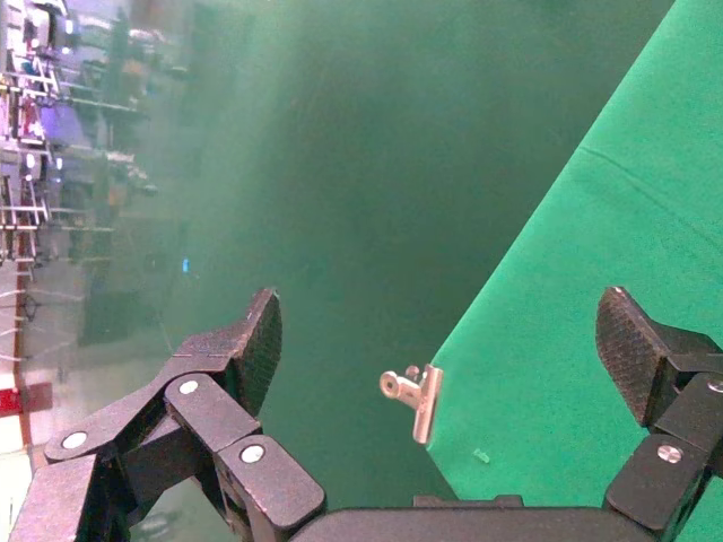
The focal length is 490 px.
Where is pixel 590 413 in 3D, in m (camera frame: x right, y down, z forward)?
(0.153, 0.096, 0.314)

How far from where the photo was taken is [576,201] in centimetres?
31.6

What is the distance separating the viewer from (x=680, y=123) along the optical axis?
26.7 cm

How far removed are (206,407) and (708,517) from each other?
1.021 ft

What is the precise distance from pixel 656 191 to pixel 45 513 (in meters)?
0.312

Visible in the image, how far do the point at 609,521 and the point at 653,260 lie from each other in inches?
10.28

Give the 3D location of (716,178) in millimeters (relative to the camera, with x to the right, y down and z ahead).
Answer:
(197, -51, 253)

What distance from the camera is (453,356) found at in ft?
1.318

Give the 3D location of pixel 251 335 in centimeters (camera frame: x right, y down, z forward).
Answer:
(-2.8, 1.7, 13.0)

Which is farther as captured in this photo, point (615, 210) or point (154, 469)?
point (615, 210)

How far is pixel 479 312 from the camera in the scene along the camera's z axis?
1.246ft

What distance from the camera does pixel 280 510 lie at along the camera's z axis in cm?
7.5

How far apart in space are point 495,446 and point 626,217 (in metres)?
0.198

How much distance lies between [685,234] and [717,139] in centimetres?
5.4

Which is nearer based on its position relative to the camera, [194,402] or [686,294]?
[194,402]

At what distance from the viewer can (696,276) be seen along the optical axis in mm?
263

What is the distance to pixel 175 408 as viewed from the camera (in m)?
0.101

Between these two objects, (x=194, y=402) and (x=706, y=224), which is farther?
(x=706, y=224)

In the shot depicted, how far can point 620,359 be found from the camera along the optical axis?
0.130 metres

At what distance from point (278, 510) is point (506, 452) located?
0.332 meters

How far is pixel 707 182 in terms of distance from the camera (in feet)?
0.842
